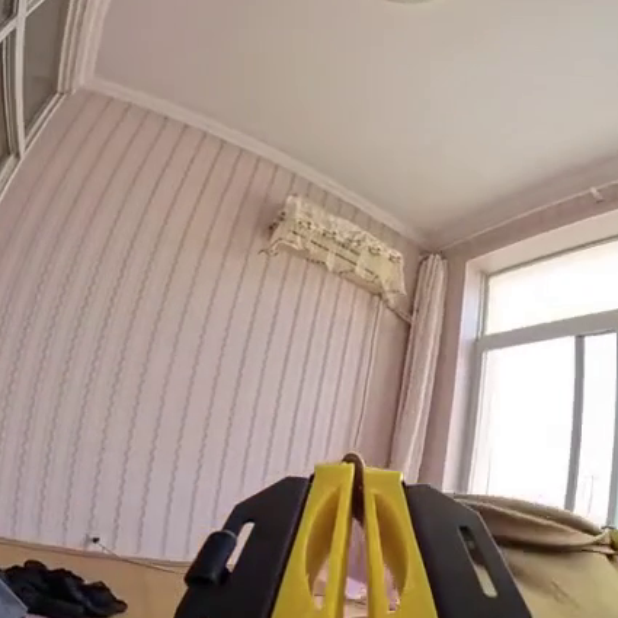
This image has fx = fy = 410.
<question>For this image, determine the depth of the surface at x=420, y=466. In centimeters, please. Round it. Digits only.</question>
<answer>250</answer>
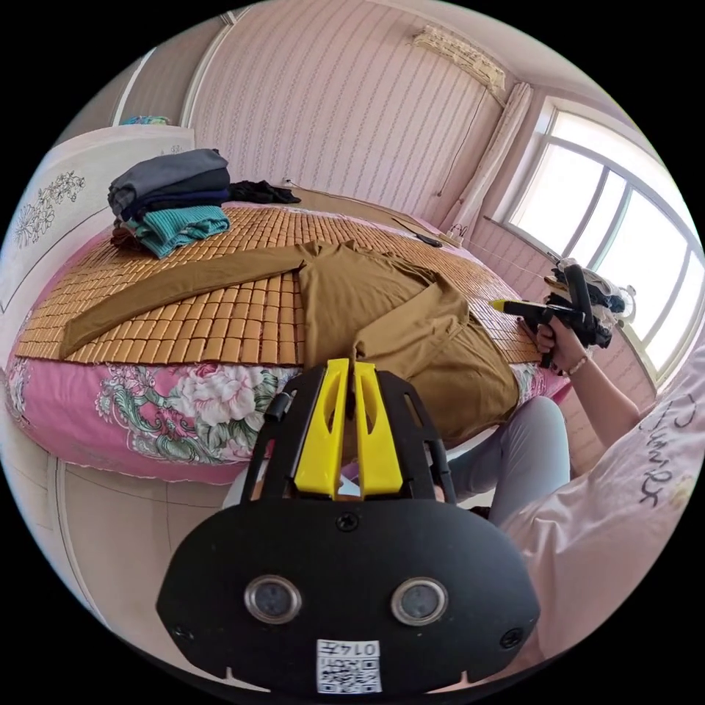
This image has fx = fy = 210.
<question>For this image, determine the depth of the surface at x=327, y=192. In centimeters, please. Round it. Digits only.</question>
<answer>156</answer>
